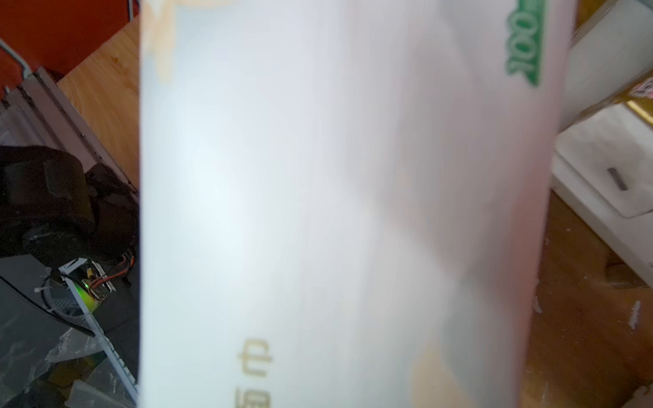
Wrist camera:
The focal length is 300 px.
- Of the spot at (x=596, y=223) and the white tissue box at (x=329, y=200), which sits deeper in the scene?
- the spot at (x=596, y=223)
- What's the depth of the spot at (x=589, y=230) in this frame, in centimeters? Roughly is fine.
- 31 centimeters
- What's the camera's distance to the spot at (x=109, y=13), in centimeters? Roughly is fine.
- 49 centimeters
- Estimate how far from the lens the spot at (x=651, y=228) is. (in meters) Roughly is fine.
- 0.25 meters
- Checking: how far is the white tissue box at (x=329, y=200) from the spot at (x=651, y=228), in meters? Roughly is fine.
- 0.34 meters
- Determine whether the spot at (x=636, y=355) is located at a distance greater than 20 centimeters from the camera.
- yes
